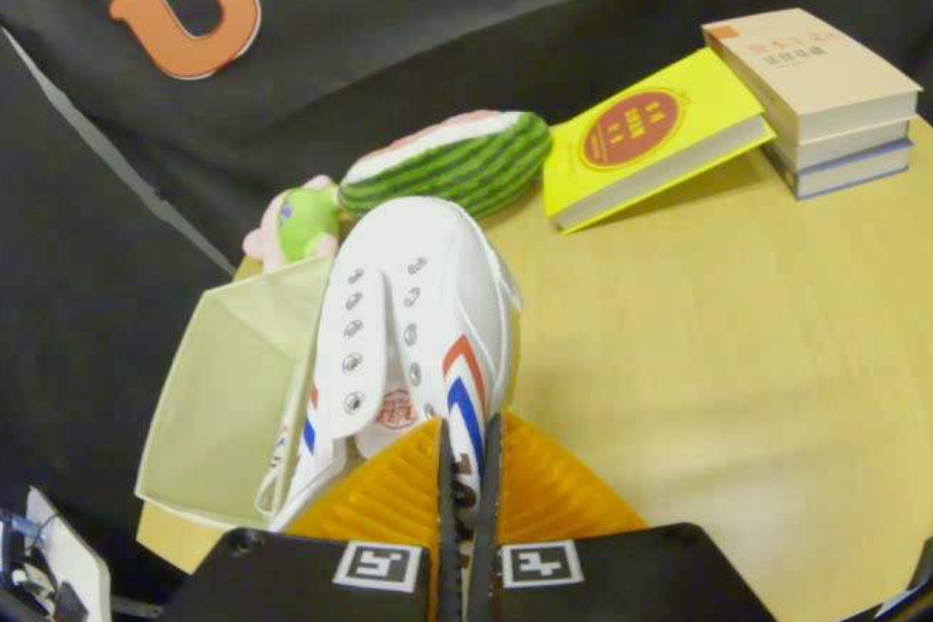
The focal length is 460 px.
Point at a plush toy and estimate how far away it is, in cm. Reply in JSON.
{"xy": [470, 160], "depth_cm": 53.3}
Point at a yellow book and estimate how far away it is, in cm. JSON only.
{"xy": [677, 125], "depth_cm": 45.5}
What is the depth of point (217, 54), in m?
0.727
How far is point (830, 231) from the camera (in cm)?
37.4
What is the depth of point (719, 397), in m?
0.326
